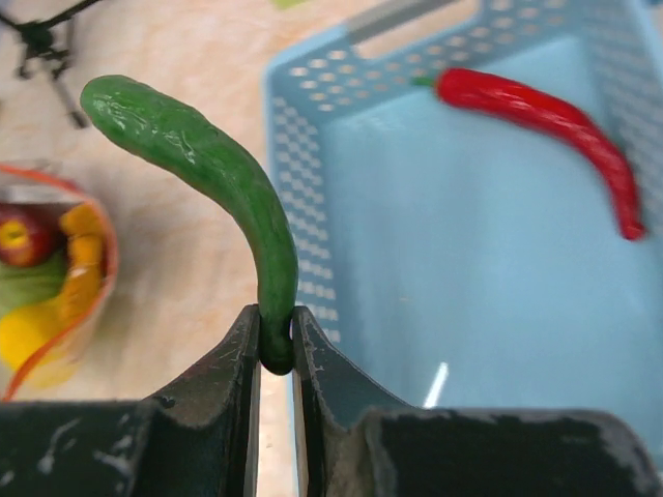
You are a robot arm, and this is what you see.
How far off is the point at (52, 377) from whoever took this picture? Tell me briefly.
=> In this image, the depth of the point at (52, 377) is roughly 37.1 centimetres.
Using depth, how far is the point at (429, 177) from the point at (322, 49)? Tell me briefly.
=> Measured point to point, the point at (429, 177) and the point at (322, 49) are 11.6 centimetres apart.
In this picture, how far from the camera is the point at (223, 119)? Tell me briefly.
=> In camera coordinates, the point at (223, 119) has a depth of 43.1 centimetres.
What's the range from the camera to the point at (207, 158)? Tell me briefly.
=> Seen from the camera, the point at (207, 158) lies at a depth of 13.4 centimetres.
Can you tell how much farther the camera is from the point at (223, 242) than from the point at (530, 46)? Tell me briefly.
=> The point at (223, 242) is farther from the camera than the point at (530, 46) by 7.8 centimetres.
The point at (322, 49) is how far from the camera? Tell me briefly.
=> Seen from the camera, the point at (322, 49) lies at a depth of 29.2 centimetres.
